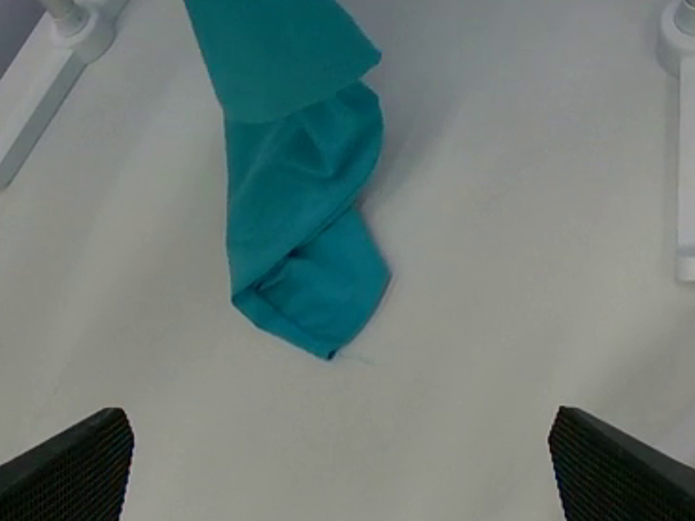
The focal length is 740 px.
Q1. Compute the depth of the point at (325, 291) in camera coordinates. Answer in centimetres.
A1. About 49 centimetres.

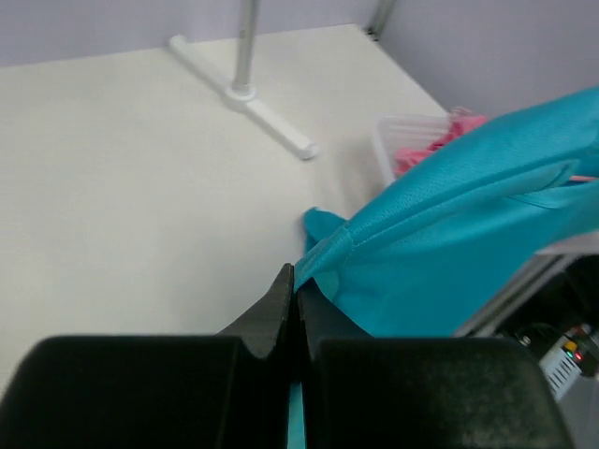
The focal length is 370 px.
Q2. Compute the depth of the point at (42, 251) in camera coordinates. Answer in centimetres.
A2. About 44 centimetres.

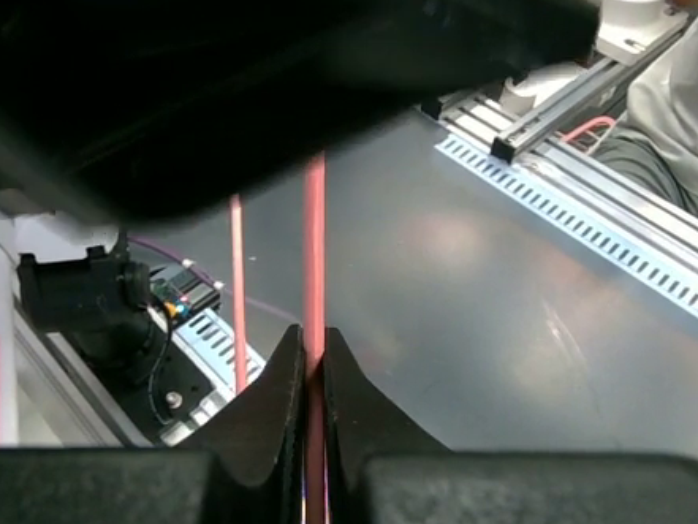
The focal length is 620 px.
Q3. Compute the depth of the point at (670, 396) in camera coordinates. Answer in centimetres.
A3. About 56 centimetres.

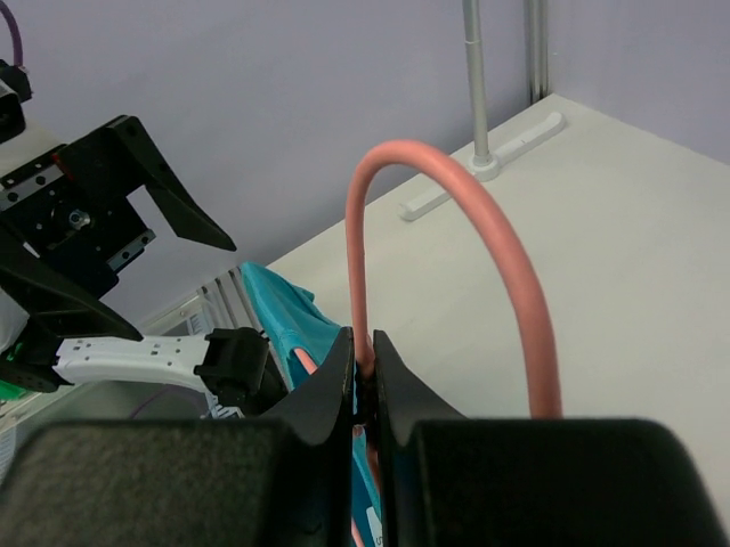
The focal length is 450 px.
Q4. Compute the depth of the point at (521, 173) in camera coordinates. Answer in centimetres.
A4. About 81 centimetres.

